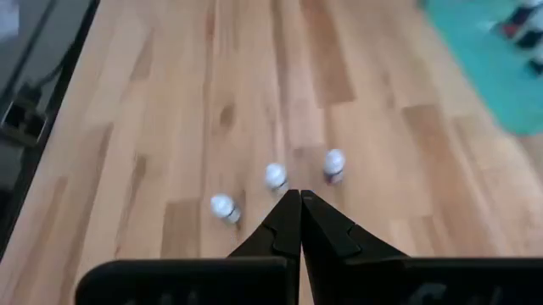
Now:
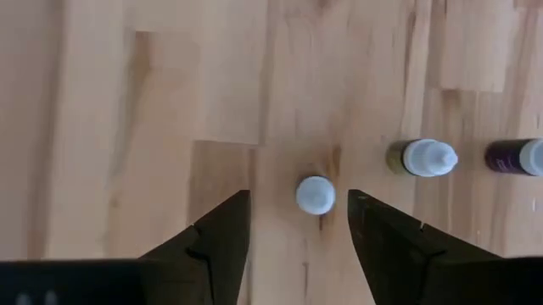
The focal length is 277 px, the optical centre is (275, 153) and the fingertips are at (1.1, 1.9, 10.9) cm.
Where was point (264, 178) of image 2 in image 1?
[204, 213]
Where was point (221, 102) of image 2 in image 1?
[180, 180]
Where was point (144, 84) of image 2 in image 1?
[142, 180]
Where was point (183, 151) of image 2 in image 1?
[160, 209]
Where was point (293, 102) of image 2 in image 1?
[218, 171]
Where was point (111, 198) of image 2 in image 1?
[117, 246]
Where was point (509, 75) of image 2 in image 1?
[325, 136]
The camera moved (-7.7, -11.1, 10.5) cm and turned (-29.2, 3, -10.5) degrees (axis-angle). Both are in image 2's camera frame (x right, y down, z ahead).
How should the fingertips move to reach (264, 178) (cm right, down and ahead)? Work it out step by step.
Same point in image 1: (204, 213)
Lens distortion: small
With the camera's turn undone = (204, 213) rotated by (29.2, -3, 10.5) degrees = (189, 52)
Disparity in y = 52 - 178 = -126 px
Pixels from centre = 52 - 153 = -101 px
Depth = (focal length · move down - pixels from centre · move ahead) / disparity = (277 · (-11.1) - (-101) · 10.5) / (-126) = (-3074.7 - (-1060.5)) / (-126) = -2014.2 / (-126) = 16.0 cm
Right of the camera = (x - centre x) · depth / focal length = (264 - 275) · 16.0 / 277 = -0.6 cm
Down from the camera = (y - centre y) · depth / focal length = (178 - 153) · 16.0 / 277 = 1.4 cm
From the fingertips = (right, down, depth) - fingertips = (-0.6, 1.4, 16.0) - (1.1, 1.9, 10.9) = (-1.7, -0.5, 5.1) cm
Between the fingers? no
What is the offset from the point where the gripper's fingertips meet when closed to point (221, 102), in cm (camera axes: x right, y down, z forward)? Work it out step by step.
Same point in image 1: (180, 180)
Lens distortion: small
With the camera's turn undone = (180, 180) rotated by (29.2, -3, 10.5) degrees = (163, 9)
Disparity in y = 9 - 102 = -93 px
Pixels from centre = 9 - 153 = -144 px
Depth = (focal length · move down - pixels from centre · move ahead) / disparity = (277 · (-11.1) - (-144) · 10.5) / (-93) = (-3074.7 - (-1512)) / (-93) = -1562.7 / (-93) = 16.8 cm
Right of the camera = (x - centre x) · depth / focal length = (221 - 275) · 16.8 / 277 = -3.3 cm
Down from the camera = (y - centre y) · depth / focal length = (102 - 153) · 16.8 / 277 = -3.1 cm
From the fingertips = (right, down, depth) - fingertips = (-3.3, -3.1, 16.8) - (1.1, 1.9, 10.9) = (-4.4, -5.0, 5.9) cm
Between the fingers? no
